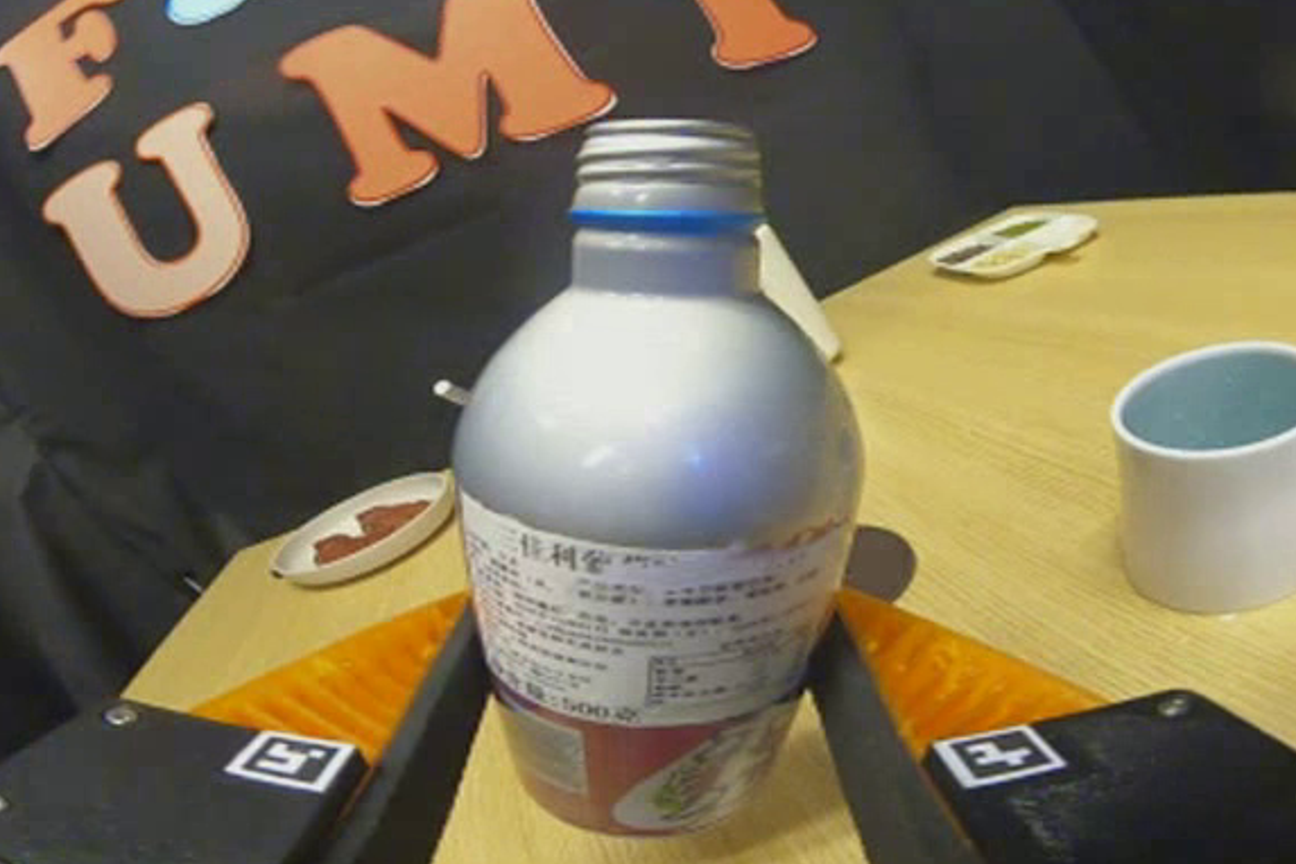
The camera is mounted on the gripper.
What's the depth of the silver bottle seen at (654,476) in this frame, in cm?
8.9 centimeters
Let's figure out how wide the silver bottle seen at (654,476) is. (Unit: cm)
5.7 centimeters
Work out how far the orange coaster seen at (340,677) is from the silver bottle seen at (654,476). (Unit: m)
0.066 meters
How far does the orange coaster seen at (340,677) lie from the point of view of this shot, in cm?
10.1 centimeters
